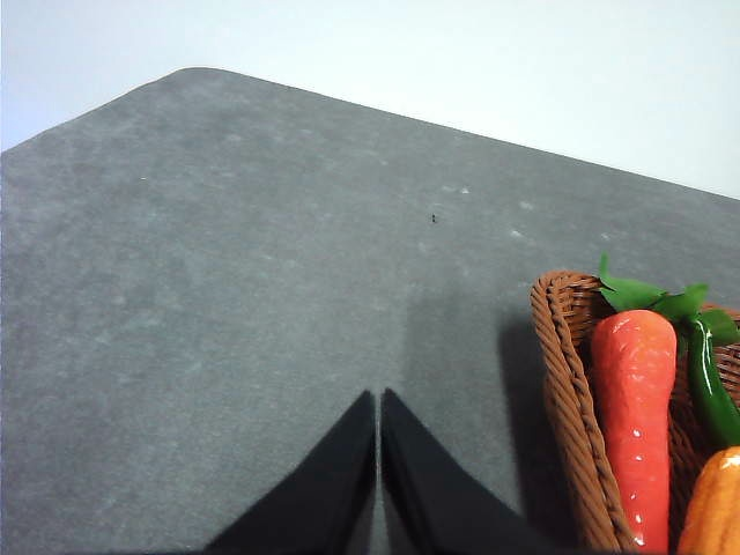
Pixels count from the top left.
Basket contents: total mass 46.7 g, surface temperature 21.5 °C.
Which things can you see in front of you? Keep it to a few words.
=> Wicker basket, red, green and orange vegetables, grey surface
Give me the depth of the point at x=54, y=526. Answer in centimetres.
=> about 19.9 centimeters
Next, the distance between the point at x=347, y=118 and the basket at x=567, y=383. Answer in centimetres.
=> about 52.0 centimeters
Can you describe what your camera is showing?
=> A brown wicker basket holding red, green and orange vegetables sits at the right of a mostly empty grey surface, with the dark tips of a gripper at the bottom.
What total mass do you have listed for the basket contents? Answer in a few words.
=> 46.7 g
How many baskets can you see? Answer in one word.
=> One
